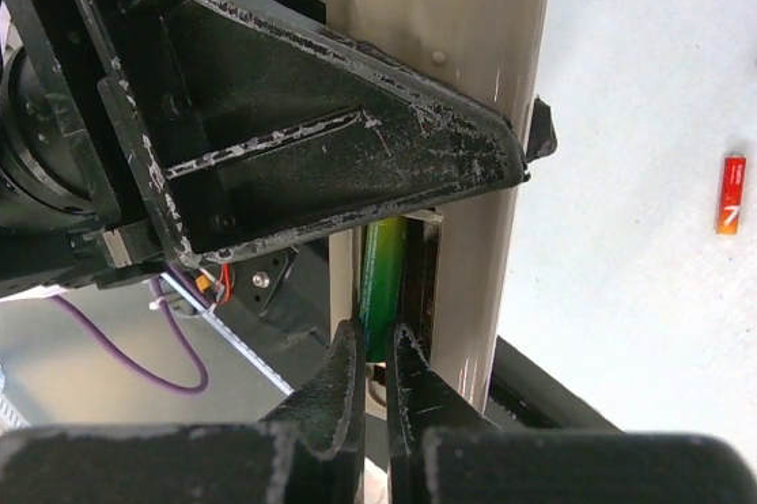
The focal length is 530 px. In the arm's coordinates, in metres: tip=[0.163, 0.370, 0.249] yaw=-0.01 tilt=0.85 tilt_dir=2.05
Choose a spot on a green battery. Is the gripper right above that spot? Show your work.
Green battery: at (386, 235)
Spot straight below the gripper: (547, 247)
Gap right in the image ≈ 0.008 m (as if seen from straight overhead; perspective puts the point's pixel left of the landing spot)
Gap up in the image ≈ 0.029 m
Image right, in the arm's axes = (cos(yaw), sin(yaw)) = (cos(-0.01), sin(-0.01)) = (1.000, -0.010)
Image up, in the arm's axes = (-sin(yaw), cos(yaw)) = (0.010, 1.000)
Move = gap right × image right + gap up × image up = 0.008 × (1.000, -0.010) + 0.029 × (0.010, 1.000) = (0.008, 0.029) m
New position = tip + move = (0.163, 0.370) + (0.008, 0.029) = (0.171, 0.399) m
Distance to move = √(0.008² + 0.029²) = 0.030 m
Lined up (within 0.02 m)? 0.030 ≥ 0.02, so no
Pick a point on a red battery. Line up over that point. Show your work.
Red battery: at (734, 166)
Spot straight below the gripper: (547, 247)
Gap right in the image ≈ 0.100 m
Gap up in the image ≈ 0.052 m
Image right, in the arm's axes = (cos(yaw), sin(yaw)) = (cos(-0.01), sin(-0.01)) = (1.000, -0.010)
Image up, in the arm's axes = (-sin(yaw), cos(yaw)) = (0.010, 1.000)
Move = gap right × image right + gap up × image up = 0.100 × (1.000, -0.010) + 0.052 × (0.010, 1.000) = (0.101, 0.051) m
New position = tip + move = (0.163, 0.370) + (0.101, 0.051) = (0.264, 0.421) m
Distance to move = √(0.101² + 0.051²) = 0.113 m
Lined up before the move (within 0.02 m)? 0.113 ≥ 0.02, so no
